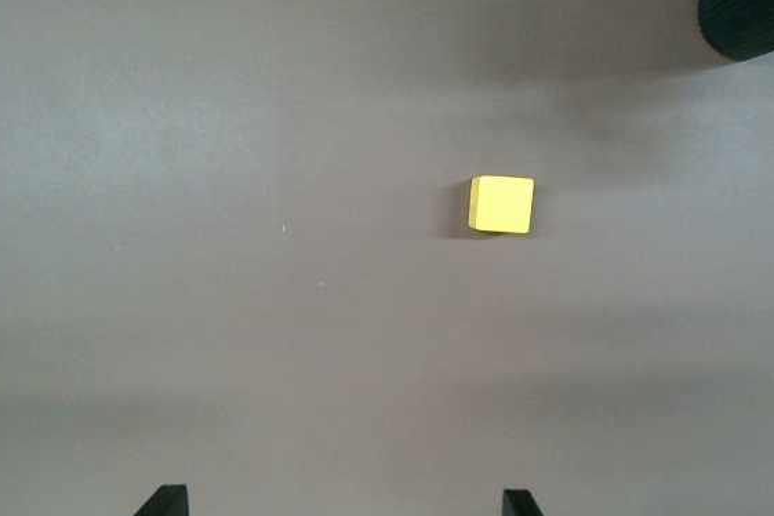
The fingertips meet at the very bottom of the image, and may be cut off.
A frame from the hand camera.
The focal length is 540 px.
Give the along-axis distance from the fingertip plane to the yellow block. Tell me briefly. About 13.3 inches along the axis.
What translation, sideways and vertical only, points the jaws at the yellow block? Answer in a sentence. Move the gripper 4.7 inches right and 4.8 inches up.
